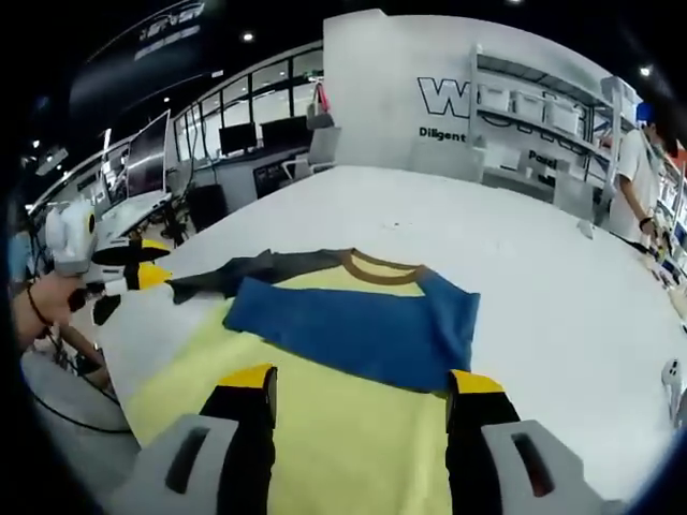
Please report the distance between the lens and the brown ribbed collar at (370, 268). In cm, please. The camera is 35.4 cm from the brown ribbed collar at (370, 268).
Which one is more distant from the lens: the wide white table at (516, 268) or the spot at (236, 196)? That's the spot at (236, 196).
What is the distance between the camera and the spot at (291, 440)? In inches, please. Approximately 6.0 in.
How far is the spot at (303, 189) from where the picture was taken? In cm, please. Roughly 75.8 cm.
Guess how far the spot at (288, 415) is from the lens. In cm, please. Its depth is about 17.3 cm.
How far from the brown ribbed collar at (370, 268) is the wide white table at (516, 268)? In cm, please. Just about 28.1 cm.
